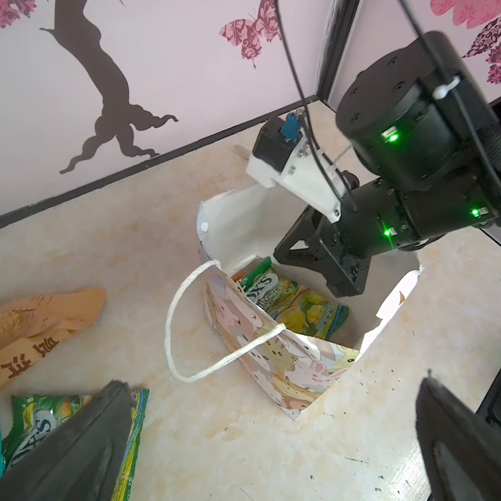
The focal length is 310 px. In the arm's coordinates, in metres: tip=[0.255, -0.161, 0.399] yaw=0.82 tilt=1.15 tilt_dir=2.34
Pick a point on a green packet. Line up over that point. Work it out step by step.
Green packet: pixel (312, 315)
Going straight down, the gripper lands at: (229, 471)
Error right in the picture ≈ 0.103 m
Error up in the picture ≈ 0.162 m
Picture right, in the arm's axes = (cos(yaw), sin(yaw)) = (cos(0.82), sin(0.82)) = (0.682, 0.731)
Picture up, in the arm's axes = (-sin(yaw), cos(yaw)) = (-0.731, 0.682)
Move = error right * picture right + error up * picture up = 0.103 * (0.682, 0.731) + 0.162 * (-0.731, 0.682) = (-0.048, 0.186) m
New position = tip + move = (0.255, -0.161) + (-0.048, 0.186) = (0.207, 0.025) m
Length of the move = sqrt((-0.048)^2 + 0.186^2) = 0.192 m
Lined up before moving (within 0.02 m)? 0.192 >= 0.02, so no
